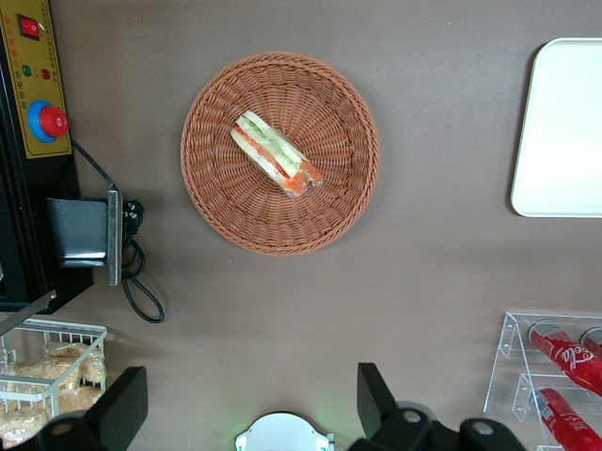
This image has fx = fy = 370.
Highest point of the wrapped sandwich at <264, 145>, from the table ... 69 millimetres
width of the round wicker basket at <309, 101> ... 290 millimetres
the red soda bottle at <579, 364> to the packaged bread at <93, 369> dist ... 782 millimetres
